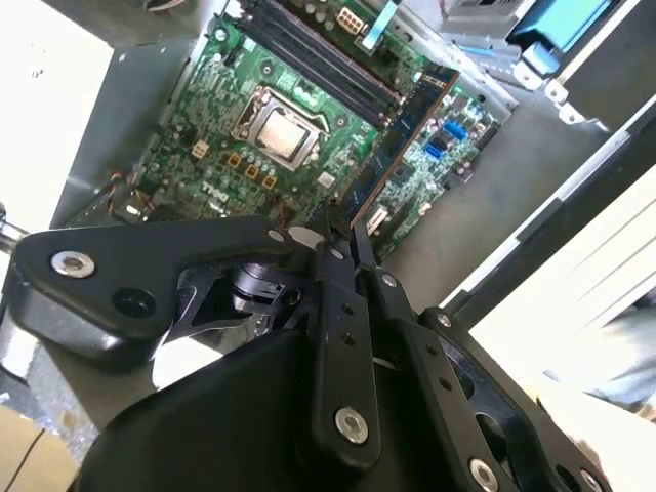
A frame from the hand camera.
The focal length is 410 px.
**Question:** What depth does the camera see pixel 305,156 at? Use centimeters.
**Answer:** 36.9

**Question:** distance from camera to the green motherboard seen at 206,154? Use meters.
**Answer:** 0.370

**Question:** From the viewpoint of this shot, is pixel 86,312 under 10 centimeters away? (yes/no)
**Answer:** Yes

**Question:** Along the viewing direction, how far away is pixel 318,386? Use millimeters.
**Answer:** 67

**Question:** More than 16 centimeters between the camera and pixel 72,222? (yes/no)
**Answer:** Yes

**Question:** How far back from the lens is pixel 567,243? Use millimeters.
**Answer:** 236

